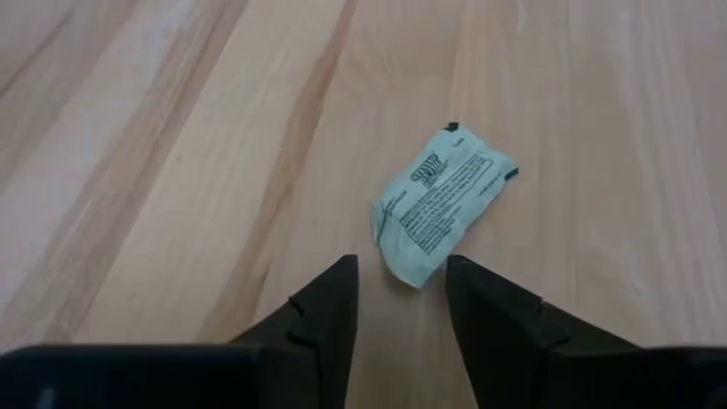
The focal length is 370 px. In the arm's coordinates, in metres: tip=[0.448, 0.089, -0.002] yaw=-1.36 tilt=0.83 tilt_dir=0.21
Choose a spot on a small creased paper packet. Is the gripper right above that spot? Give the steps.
Small creased paper packet: at (440, 193)
Going straight down, the gripper lands at: (401, 270)
Gap right in the picture: about 0.013 m
Gap up in the picture: about 0.024 m
Picture right, in the arm's axes = (cos(yaw), sin(yaw)) = (cos(-1.36), sin(-1.36)) = (0.209, -0.978)
Picture up, in the arm's axes = (-sin(yaw), cos(yaw)) = (0.978, 0.209)
Move = gap right * picture right + gap up * picture up = 0.013 * (0.209, -0.978) + 0.024 * (0.978, 0.209) = (0.026, -0.008) m
Goal = tip + move = (0.448, 0.089) + (0.026, -0.008) = (0.474, 0.081) m
Distance to move = sqrt(0.026^2 + (-0.008)^2) = 0.027 m
Lined up (within 0.02 m)? 0.027 >= 0.02, so no
